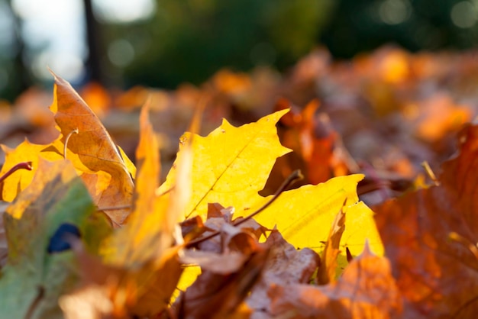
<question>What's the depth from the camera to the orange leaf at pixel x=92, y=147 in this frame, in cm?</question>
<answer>51.6 cm</answer>
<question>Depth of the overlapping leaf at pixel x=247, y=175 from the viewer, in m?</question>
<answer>0.522 m</answer>
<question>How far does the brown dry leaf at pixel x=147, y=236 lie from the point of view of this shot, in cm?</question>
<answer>38.5 cm</answer>
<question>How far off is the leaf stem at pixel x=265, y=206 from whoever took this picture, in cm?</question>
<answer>46.8 cm</answer>
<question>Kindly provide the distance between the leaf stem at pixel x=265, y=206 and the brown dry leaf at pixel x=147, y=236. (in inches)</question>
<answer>3.8 in</answer>
